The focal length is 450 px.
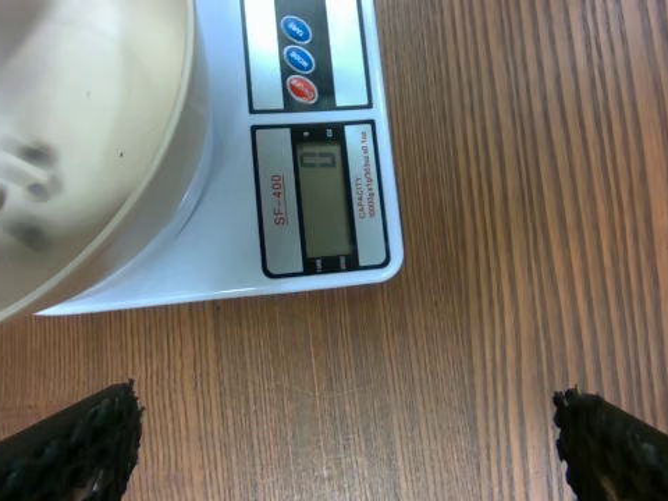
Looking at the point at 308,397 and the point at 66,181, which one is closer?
the point at 66,181

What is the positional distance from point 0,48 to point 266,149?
111 mm

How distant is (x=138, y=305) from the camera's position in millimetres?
199

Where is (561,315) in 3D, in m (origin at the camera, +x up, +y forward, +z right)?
(-0.032, 0.214, 0.112)

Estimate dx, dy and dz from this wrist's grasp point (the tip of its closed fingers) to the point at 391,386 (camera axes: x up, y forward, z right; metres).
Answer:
(-0.030, 0.118, 0.023)

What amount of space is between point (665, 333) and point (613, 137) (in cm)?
10.2

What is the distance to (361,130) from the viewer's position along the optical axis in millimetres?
207

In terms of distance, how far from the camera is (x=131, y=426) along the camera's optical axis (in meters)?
0.096

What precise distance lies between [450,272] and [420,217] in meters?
0.030

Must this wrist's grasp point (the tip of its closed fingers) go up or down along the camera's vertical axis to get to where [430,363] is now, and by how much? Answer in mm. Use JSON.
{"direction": "down", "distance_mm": 20}

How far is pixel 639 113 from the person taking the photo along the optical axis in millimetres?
222

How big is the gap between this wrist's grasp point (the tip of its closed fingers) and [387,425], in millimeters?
128

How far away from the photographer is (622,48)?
0.739 ft

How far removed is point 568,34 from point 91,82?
0.229 m

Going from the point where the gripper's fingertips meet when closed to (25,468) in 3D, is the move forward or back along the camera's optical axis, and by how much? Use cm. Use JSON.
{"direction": "back", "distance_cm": 2.8}

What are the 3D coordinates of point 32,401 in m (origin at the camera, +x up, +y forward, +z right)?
(-0.070, 0.216, -0.139)

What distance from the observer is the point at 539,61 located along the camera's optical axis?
0.226m

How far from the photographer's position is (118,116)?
18.8cm

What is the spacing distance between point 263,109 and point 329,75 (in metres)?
0.034

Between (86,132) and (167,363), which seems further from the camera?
(167,363)

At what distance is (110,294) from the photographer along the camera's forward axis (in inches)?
7.77

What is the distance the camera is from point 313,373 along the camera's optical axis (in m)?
0.214

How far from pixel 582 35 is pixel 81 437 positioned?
26.9 centimetres

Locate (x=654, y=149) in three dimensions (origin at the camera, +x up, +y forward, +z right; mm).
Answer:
(52, 220, 165)
